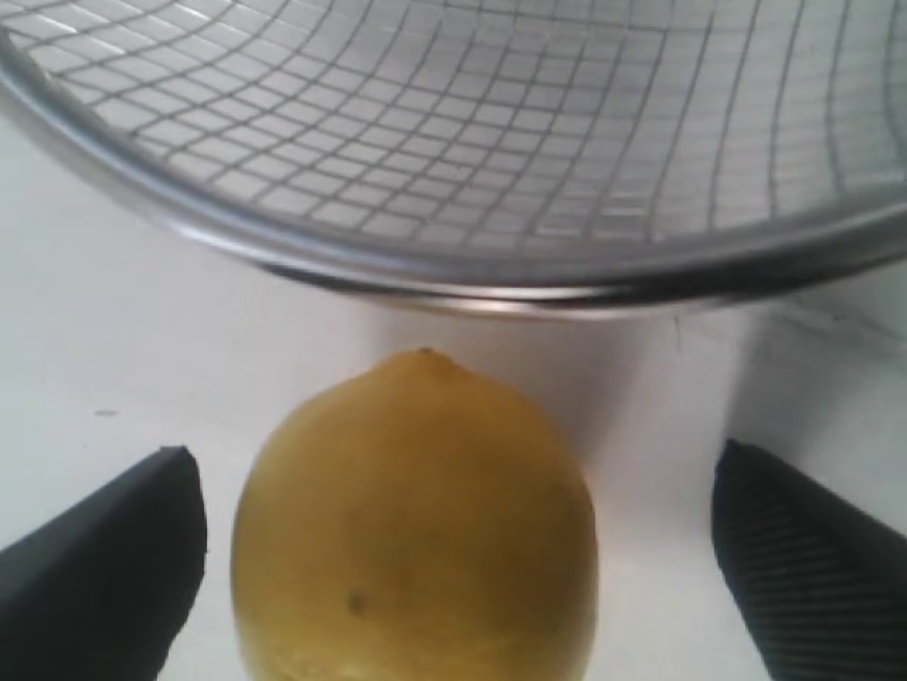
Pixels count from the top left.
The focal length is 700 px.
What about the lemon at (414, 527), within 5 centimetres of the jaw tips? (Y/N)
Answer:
Y
